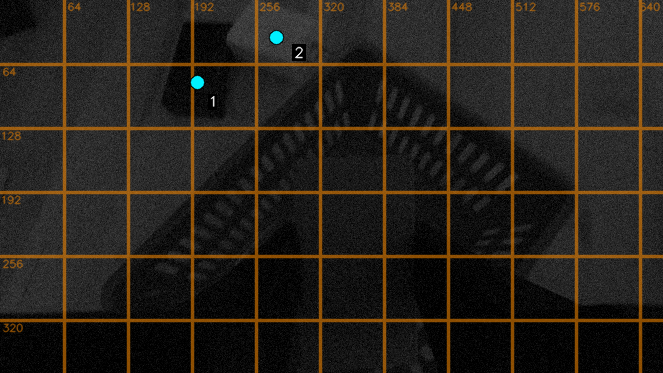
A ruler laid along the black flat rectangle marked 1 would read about 6.2 cm.
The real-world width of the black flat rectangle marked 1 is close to 3.6 cm.
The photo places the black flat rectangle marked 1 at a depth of 20.0 cm.
